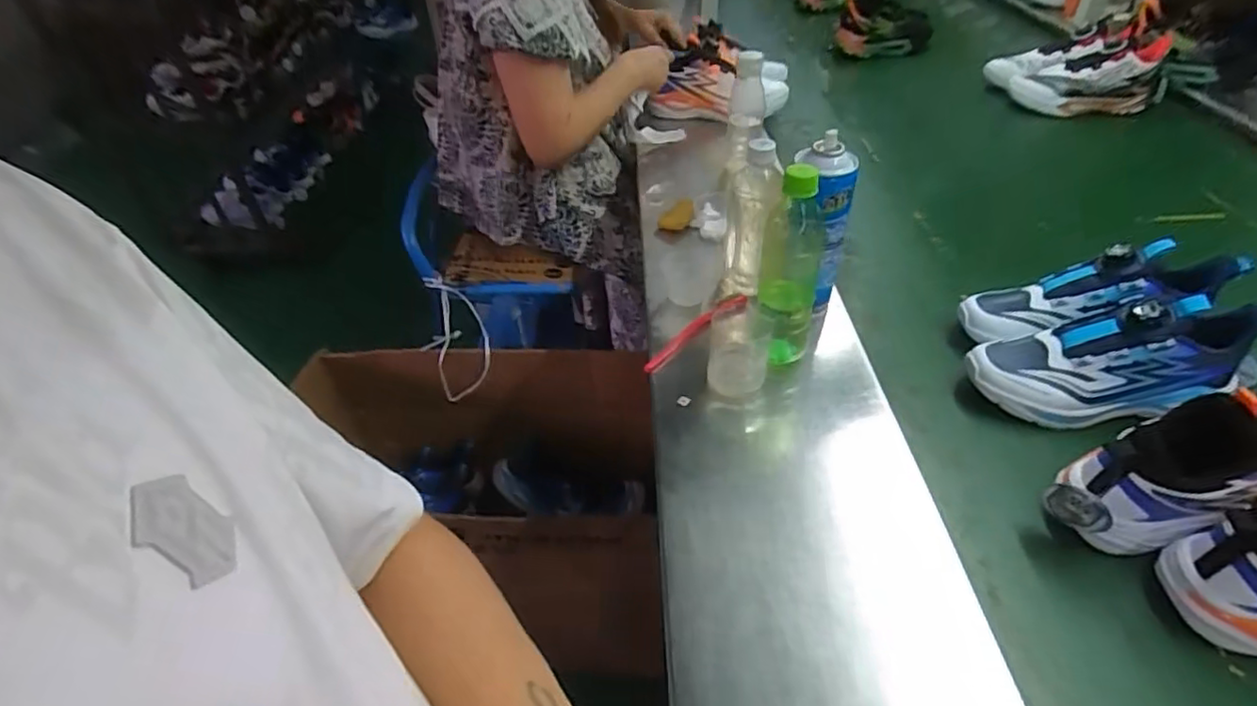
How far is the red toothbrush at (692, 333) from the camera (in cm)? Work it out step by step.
Opposite edges: (643, 370), (745, 295)
Actual size across the view ≈ 14.4 cm
Size in the image = √((745 - 643)² + (370 - 295)²) = 127 px
Focal length ≈ 630 px
Distance = focal length × actual size / size in the image = 630 × 14.4 / 127 = 71.4 cm
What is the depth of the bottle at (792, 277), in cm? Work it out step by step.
Opposite edges: (806, 164), (774, 365)
Actual size across the view ≈ 20.5 cm
Size in the image = √((806 - 774)² + (365 - 164)²) = 204 px
Distance = focal length × actual size / size in the image = 630 × 20.5 / 204 = 63.3 cm
